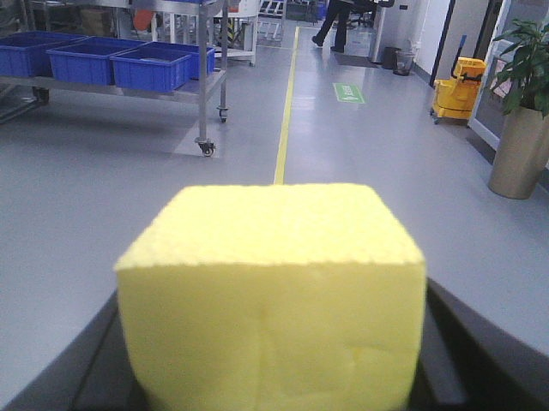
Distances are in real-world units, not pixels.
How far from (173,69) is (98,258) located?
1214 millimetres

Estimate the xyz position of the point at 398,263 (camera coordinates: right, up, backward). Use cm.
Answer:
(2.2, -1.3, -7.5)

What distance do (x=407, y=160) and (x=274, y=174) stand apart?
3.122ft

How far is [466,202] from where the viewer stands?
2344mm

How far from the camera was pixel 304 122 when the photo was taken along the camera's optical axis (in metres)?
3.38

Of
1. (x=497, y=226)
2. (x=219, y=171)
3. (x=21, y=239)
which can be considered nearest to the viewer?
(x=21, y=239)

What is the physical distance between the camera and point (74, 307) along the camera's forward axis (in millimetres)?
1436

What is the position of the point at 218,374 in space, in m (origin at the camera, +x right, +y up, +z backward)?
(-0.011, -0.035, -0.080)

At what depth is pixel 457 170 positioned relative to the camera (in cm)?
274.1

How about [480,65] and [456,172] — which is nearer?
[456,172]

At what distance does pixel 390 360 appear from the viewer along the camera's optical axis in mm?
81

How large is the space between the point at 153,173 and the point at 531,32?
7.180ft

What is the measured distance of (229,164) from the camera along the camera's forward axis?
2562 mm

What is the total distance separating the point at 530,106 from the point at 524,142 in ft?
0.63

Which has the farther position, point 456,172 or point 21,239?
point 456,172

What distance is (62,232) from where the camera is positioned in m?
1.82

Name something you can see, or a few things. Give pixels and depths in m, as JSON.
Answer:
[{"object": "yellow foam block", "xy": [271, 257], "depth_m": 0.075}]

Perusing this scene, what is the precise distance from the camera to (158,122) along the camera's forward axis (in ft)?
10.29
